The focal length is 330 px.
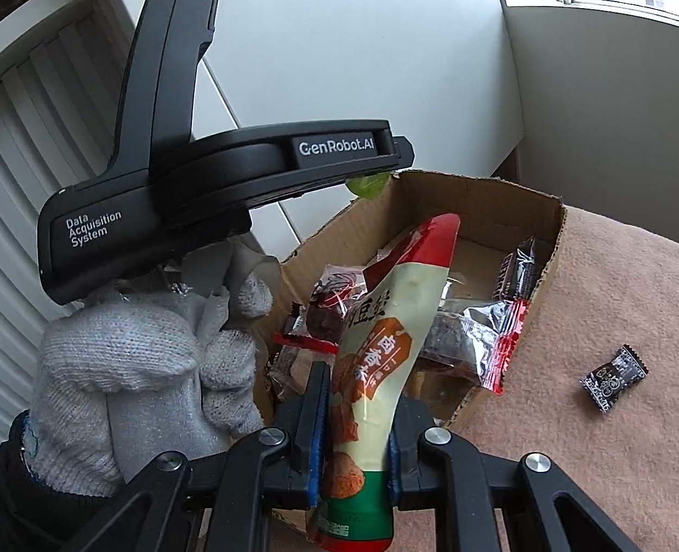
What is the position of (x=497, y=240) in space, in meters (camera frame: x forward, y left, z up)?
(0.256, -0.131, 0.030)

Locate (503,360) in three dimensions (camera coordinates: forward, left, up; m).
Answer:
(0.132, -0.073, -0.037)

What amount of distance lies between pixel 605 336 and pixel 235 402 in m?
0.227

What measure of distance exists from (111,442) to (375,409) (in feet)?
0.306

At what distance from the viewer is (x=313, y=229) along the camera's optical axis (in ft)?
1.113

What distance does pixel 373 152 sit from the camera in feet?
0.342

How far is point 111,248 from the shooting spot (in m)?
0.068

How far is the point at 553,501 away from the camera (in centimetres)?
4.9

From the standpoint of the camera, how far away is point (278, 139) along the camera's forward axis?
0.267 feet

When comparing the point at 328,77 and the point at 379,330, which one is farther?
the point at 328,77

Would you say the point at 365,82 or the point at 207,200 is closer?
the point at 207,200

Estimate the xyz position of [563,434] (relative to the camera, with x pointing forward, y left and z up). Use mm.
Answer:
(143, -128, -90)

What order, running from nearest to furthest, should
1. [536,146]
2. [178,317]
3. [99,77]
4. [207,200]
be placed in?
1. [207,200]
2. [178,317]
3. [99,77]
4. [536,146]

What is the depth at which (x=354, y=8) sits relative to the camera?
0.274 meters

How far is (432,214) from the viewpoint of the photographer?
0.975 ft

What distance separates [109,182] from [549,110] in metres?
0.774

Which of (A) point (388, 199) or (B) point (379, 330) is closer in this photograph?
(B) point (379, 330)

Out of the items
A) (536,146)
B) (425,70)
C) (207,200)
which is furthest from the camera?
(536,146)

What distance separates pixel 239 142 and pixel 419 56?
1.318ft

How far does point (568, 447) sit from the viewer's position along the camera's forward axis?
0.447ft

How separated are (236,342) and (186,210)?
6.0 cm

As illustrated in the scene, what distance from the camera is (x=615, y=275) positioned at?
196 millimetres

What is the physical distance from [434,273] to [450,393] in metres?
0.133
